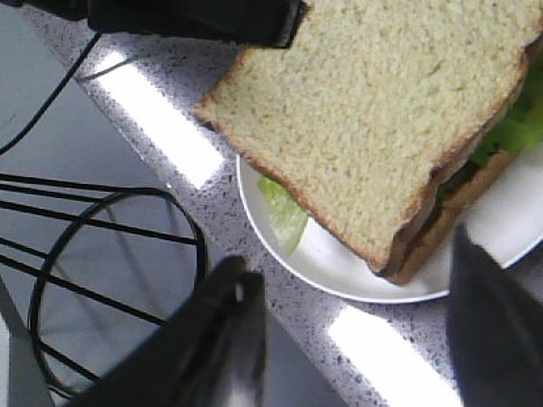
### How far is the bread near (x=405, y=58) in front of your fingers, counting only the direction they point? Report lengths in inches. Leave out the unit.
6.8

### State whether the bread near (x=405, y=58) appears left or right of the gripper.
right

